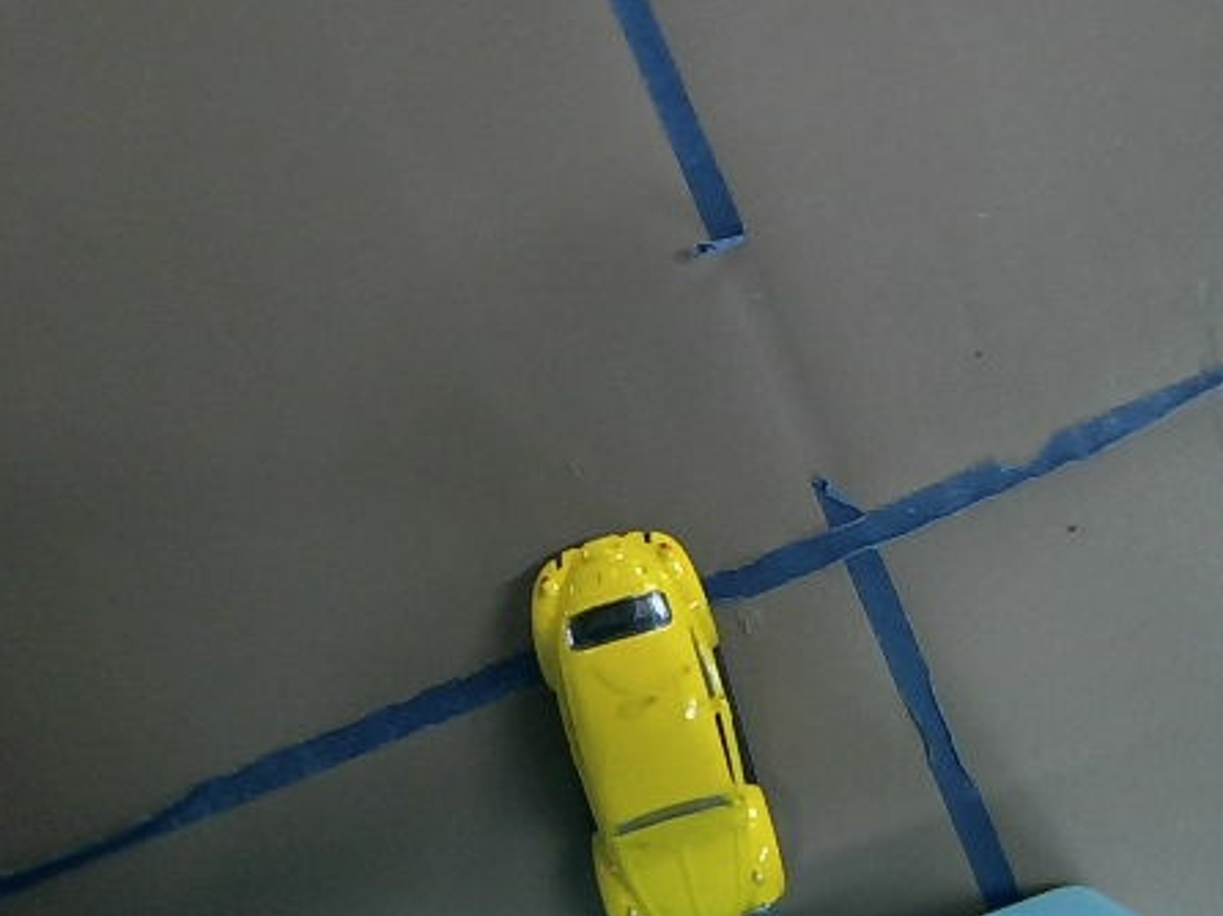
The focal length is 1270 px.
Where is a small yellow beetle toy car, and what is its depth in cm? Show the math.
Location: (689, 857)
Edges: (575, 755), (734, 713)
Size in pixels = √((734 − 575)² + (755 − 713)²) = 164 px
True size ≈ 4.2 cm
Distance = focal length × true size ÷ size in pixels = 1270 × 4.2 ÷ 164 = 32.5 cm
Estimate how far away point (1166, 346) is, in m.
0.359
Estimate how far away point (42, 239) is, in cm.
35.2
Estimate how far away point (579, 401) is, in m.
0.354
